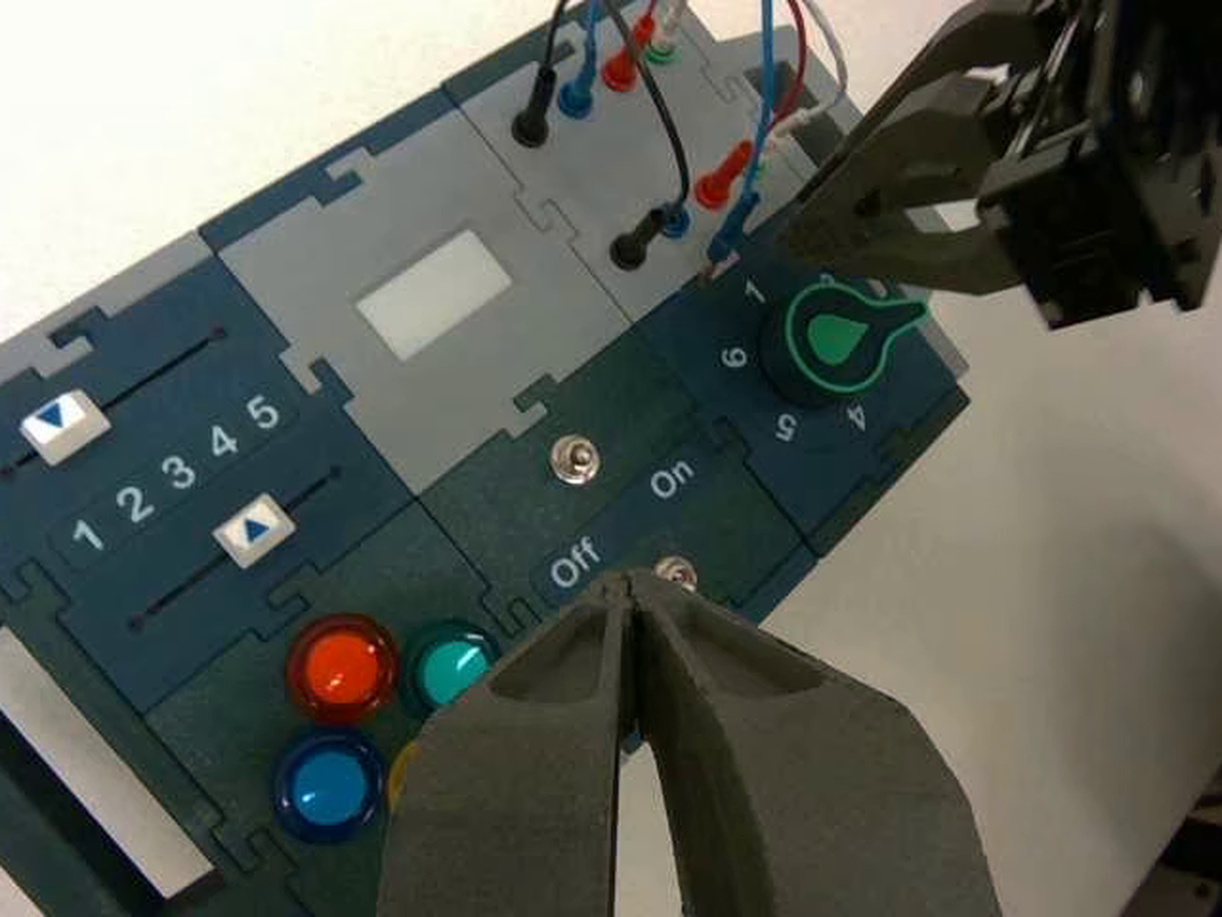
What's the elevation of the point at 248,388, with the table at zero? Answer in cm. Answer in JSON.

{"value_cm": 8.5}

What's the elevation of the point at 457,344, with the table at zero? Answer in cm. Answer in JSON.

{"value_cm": 8.5}

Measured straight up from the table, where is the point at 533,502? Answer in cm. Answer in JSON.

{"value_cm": 8.5}

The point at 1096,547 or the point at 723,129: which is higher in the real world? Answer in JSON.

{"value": "point at 723,129"}

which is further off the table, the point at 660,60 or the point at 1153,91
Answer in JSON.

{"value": "point at 1153,91"}

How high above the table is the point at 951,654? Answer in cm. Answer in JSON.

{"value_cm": 0.0}

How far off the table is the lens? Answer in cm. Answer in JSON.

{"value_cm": 35.0}

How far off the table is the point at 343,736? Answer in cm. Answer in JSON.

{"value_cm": 8.8}

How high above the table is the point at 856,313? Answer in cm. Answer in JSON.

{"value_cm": 10.7}

